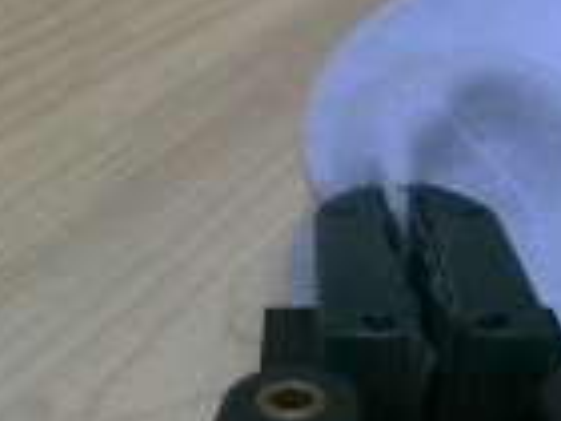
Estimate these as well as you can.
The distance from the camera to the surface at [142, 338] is 15.0 cm.
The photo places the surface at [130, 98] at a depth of 16.8 cm.
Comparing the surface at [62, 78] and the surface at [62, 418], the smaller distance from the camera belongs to the surface at [62, 418].
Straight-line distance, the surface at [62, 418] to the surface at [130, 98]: 6.1 cm.
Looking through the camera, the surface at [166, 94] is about 16.9 cm away.
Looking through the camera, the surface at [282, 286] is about 15.5 cm away.
